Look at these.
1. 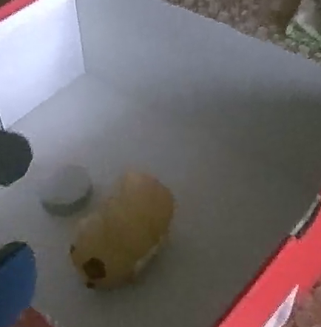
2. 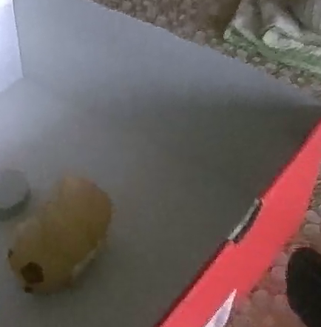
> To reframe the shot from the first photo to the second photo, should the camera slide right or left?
right
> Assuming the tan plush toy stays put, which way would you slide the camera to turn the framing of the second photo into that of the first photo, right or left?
left
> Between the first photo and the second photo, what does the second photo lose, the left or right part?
left
